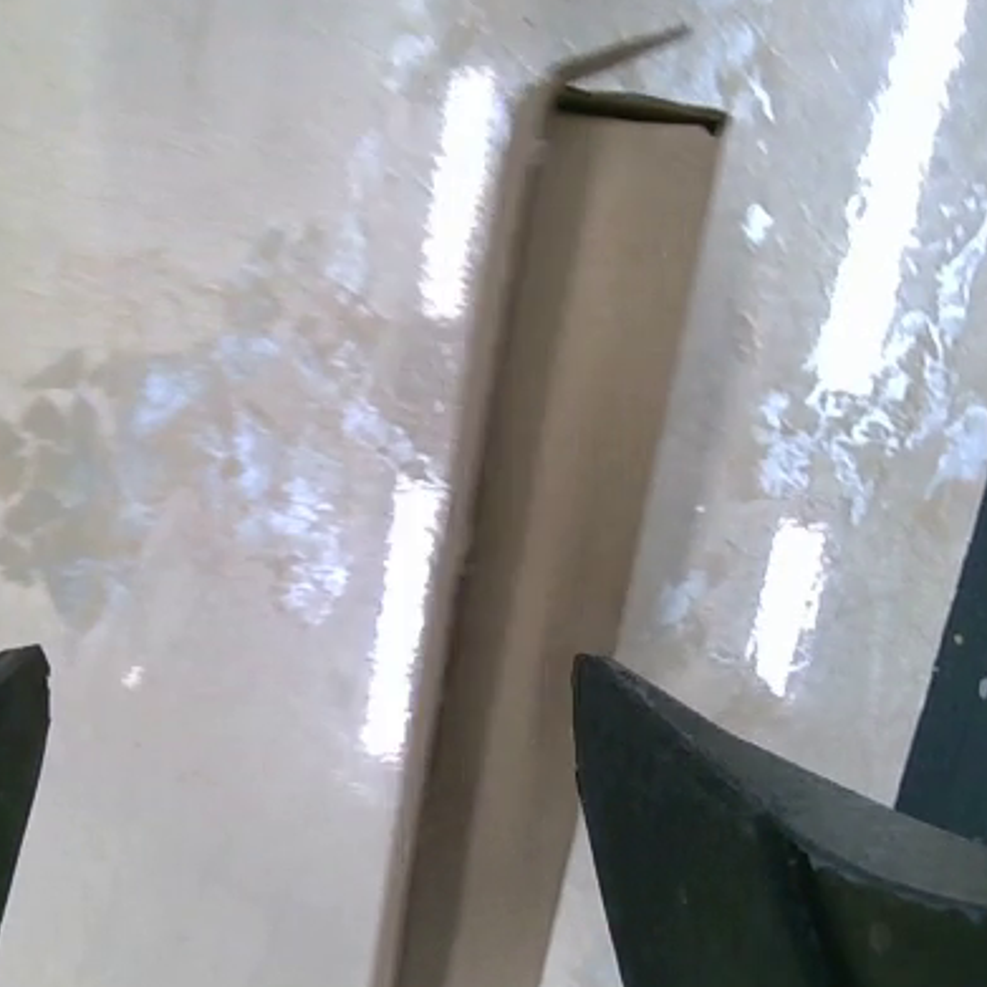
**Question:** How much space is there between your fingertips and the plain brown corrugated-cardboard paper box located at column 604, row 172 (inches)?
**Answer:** Approx. 3.4 inches.

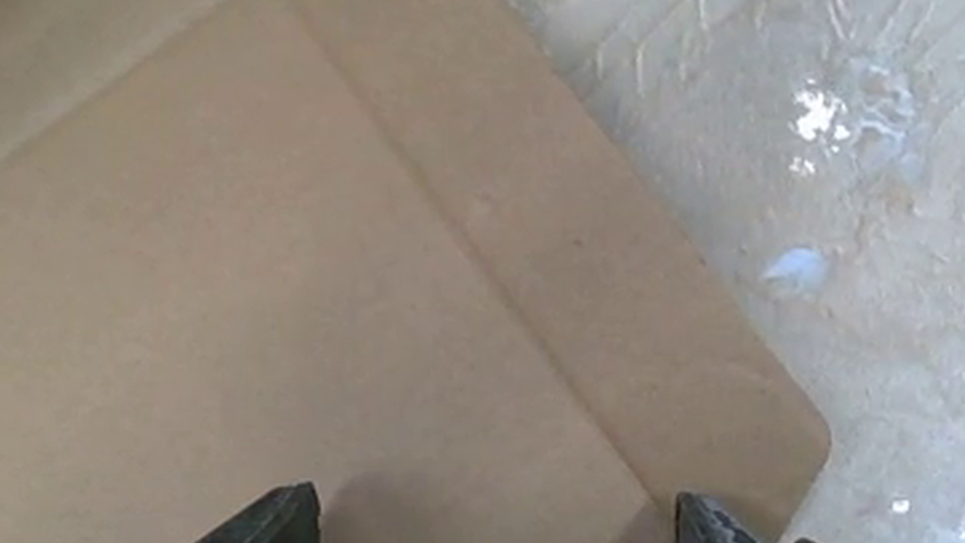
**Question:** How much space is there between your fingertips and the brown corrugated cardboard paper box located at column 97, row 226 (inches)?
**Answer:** Approx. 3.3 inches.

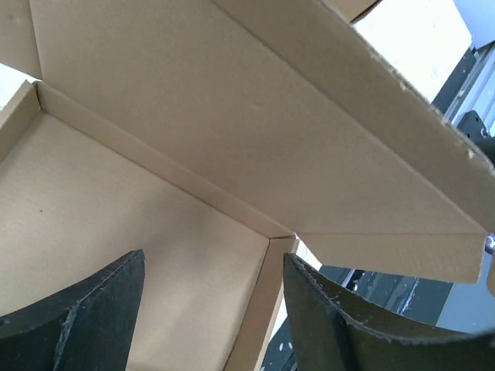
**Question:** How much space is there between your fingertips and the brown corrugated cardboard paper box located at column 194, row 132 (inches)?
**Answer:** Approx. 2.3 inches.

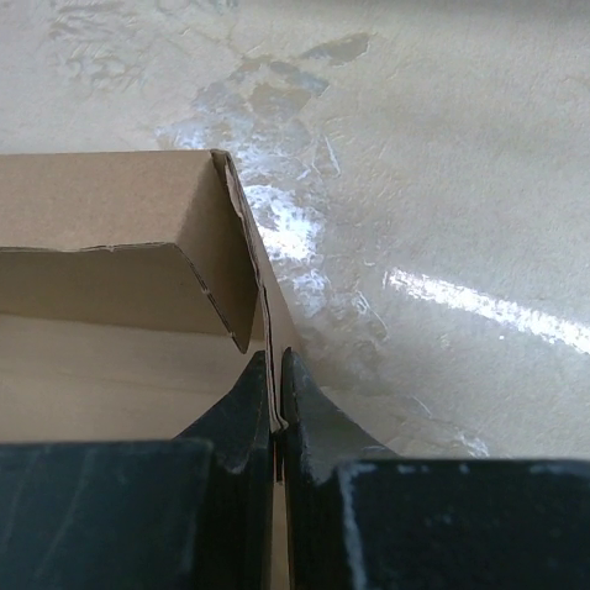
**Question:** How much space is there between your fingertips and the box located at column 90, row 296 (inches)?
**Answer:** Approx. 3.4 inches.

